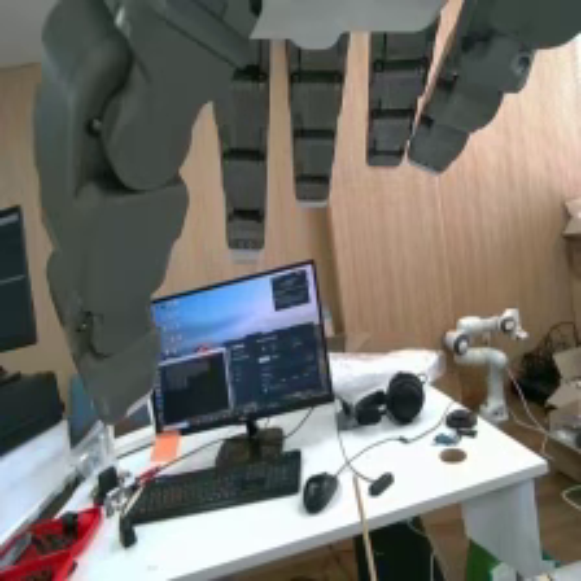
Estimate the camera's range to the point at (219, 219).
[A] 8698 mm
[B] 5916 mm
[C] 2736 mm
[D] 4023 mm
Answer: [C] 2736 mm
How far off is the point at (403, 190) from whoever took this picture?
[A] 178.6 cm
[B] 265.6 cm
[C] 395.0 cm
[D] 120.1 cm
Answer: [B] 265.6 cm
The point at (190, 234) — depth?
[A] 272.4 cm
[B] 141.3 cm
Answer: [A] 272.4 cm
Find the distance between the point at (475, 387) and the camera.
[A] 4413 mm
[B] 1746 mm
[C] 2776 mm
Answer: [C] 2776 mm
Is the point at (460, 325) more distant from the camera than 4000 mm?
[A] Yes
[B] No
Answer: [B] No
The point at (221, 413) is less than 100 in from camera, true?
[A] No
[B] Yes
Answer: [B] Yes
